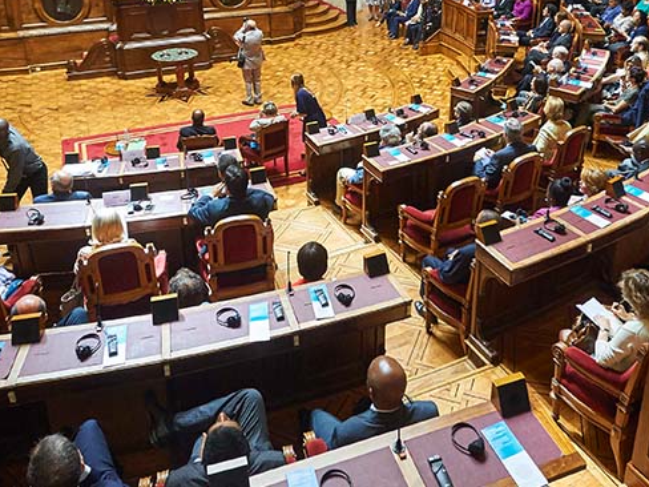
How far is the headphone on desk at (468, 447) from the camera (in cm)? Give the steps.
Edge pixels: (451, 426), (485, 460)
Physical span ≈ 20.5 cm
Apparent span = √((485 − 451)² + (460 − 426)²) = 48 px
Focal length ≈ 660 px
Distance from the camera = focal length × physical span ÷ apparent span = 660 × 20.5 ÷ 48 = 281.9 cm
